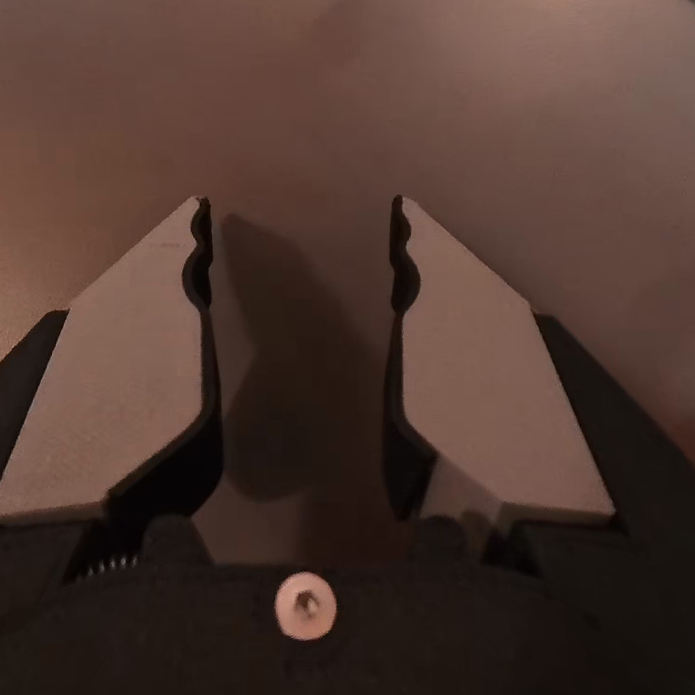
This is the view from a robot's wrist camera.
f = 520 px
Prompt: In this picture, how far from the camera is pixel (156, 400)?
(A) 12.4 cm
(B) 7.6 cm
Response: (B) 7.6 cm

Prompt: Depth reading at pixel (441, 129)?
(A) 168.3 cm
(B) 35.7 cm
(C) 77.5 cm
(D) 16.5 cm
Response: (D) 16.5 cm

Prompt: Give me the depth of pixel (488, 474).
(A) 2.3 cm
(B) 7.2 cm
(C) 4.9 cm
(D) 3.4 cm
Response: (B) 7.2 cm

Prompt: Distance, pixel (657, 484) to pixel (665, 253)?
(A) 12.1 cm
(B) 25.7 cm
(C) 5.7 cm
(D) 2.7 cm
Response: (A) 12.1 cm

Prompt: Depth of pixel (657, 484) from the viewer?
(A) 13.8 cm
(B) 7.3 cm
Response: (B) 7.3 cm

